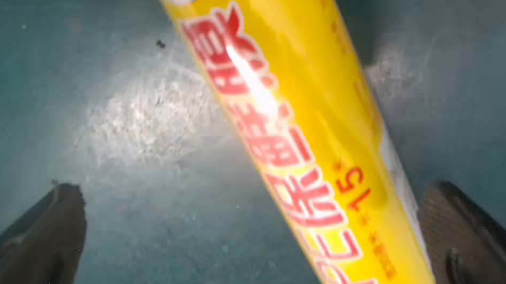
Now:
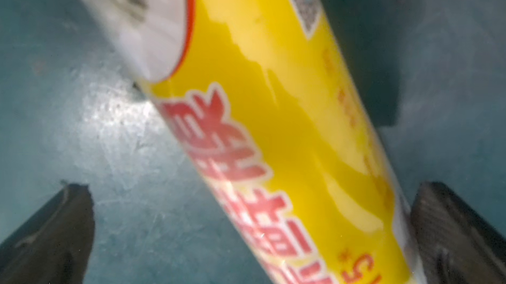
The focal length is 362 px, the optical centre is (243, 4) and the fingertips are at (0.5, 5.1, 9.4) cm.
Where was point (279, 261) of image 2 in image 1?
[283, 173]
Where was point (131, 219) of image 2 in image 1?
[150, 175]
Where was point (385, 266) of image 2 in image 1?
[373, 181]
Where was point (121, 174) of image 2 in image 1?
[142, 129]
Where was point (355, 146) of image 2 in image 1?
[346, 71]
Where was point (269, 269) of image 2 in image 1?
[274, 184]
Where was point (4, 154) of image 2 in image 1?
[40, 110]
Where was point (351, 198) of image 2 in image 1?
[342, 114]
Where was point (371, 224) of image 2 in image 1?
[360, 141]
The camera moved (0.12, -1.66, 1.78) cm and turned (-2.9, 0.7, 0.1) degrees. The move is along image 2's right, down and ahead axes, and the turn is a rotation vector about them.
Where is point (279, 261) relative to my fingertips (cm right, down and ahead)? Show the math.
Match in image 1: (283, 173)
Lens distortion: small
With the camera's turn undone = (283, 173) rotated by (2.9, -0.7, -0.1) degrees = (278, 151)
Shift in y = 151 − 261 = -110 px
Pixels from centre = 151 − 4 = 147 px
Depth = (focal length × move down − pixels from centre × move ahead) / shift = (362 × (-1.66) − 147 × 1.78) / (-110) = (-600.92 − 261.66) / (-110) = -862.58 / (-110) = 7.8 cm
Right of the camera ≈ 0.8 cm
Down from the camera ≈ 5.2 cm
Offset = (right, down, depth) − fingertips = (0.8, 5.2, 7.8) − (0.5, 5.1, 9.4) = (0.3, 0.1, -1.6) cm
Between the fingers? yes
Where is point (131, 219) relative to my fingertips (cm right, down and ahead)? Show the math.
Match in image 1: (150, 175)
Lens distortion: small
With the camera's turn undone = (150, 175) rotated by (2.9, -0.7, -0.1) degrees = (148, 154)
Shift in y = 154 − 219 = -65 px
Pixels from centre = 154 − 4 = 150 px
Depth = (focal length × move down − pixels from centre × move ahead) / shift = (362 × (-1.66) − 150 × 1.78) / (-65) = (-600.92 − 267) / (-65) = -867.92 / (-65) = 13.4 cm
Right of the camera ≈ -4.2 cm
Down from the camera ≈ 7.5 cm
Offset = (right, down, depth) − fingertips = (-4.2, 7.5, 13.4) − (0.5, 5.1, 9.4) = (-4.7, 2.4, 4.0) cm
Between the fingers? no
